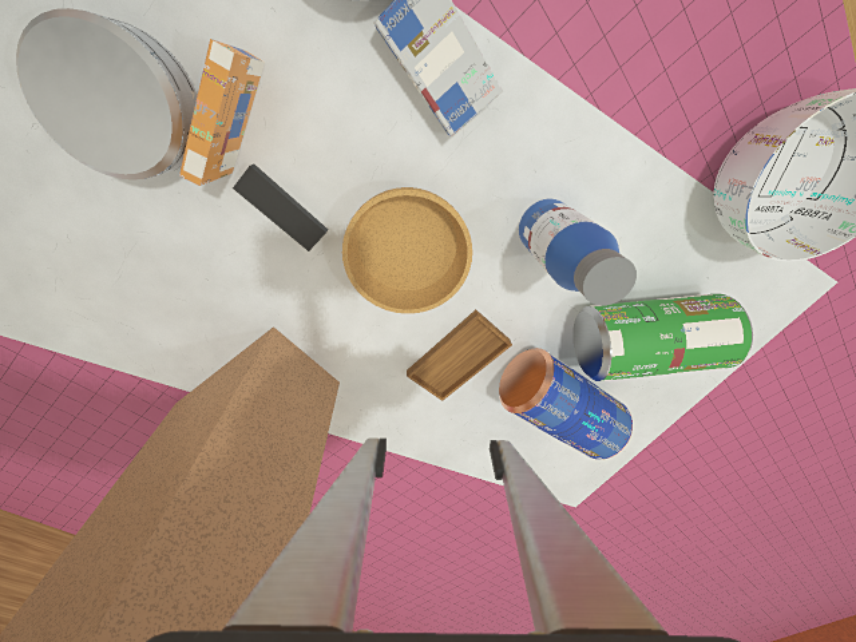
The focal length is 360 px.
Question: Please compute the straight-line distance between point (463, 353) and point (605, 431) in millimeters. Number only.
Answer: 148

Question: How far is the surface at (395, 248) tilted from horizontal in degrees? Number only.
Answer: 0

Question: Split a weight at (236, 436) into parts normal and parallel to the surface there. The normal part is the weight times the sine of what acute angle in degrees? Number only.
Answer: 0

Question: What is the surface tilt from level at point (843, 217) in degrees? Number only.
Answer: 83

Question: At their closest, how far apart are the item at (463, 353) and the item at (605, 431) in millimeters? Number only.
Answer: 17

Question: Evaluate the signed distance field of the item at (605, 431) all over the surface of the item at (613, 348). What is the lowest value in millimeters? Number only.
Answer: 6

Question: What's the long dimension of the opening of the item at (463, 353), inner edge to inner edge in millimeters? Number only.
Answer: 89

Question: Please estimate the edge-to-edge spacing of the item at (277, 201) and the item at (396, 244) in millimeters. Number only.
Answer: 17

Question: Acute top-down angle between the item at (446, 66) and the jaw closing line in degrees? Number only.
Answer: 50

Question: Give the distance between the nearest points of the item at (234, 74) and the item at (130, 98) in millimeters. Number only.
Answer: 10

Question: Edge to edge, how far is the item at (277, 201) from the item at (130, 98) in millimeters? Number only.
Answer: 30

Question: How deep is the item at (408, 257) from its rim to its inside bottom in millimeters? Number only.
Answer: 25

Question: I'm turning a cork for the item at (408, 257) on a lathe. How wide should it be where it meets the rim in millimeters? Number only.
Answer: 90

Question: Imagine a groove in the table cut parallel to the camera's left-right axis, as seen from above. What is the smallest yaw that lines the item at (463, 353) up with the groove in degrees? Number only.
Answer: 46

